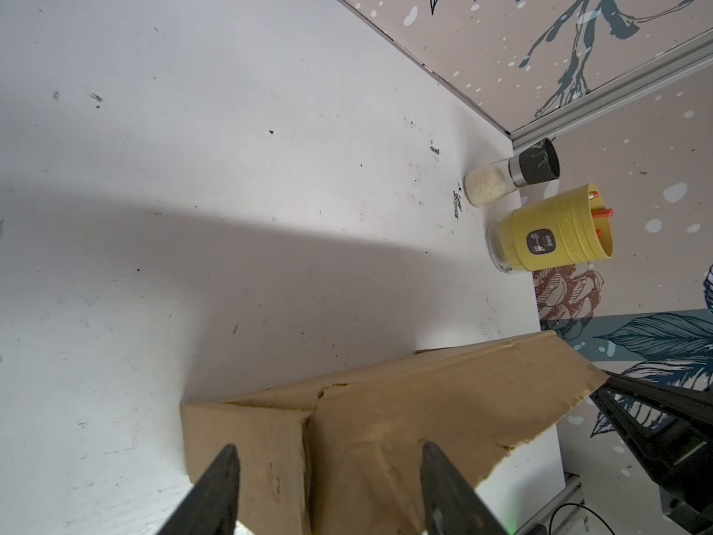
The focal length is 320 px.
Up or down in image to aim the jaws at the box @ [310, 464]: Down
